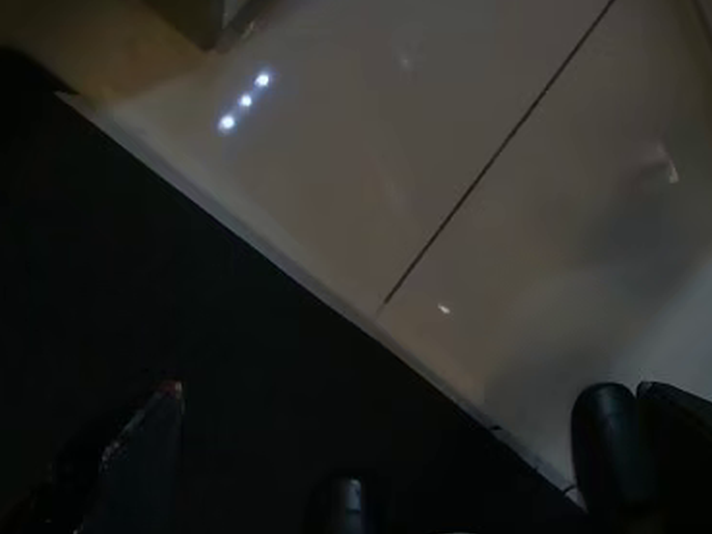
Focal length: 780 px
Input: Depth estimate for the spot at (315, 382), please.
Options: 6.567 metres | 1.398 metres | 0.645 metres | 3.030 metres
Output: 0.645 metres
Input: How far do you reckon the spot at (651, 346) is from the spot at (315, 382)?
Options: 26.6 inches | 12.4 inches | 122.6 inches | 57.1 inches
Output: 12.4 inches
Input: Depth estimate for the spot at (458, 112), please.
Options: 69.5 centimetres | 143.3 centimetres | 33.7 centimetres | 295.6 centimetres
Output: 69.5 centimetres
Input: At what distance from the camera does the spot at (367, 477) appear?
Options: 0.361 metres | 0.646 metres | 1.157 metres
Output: 0.646 metres
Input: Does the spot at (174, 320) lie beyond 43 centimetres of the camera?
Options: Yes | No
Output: Yes
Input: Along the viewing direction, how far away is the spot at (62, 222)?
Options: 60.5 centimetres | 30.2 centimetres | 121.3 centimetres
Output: 60.5 centimetres
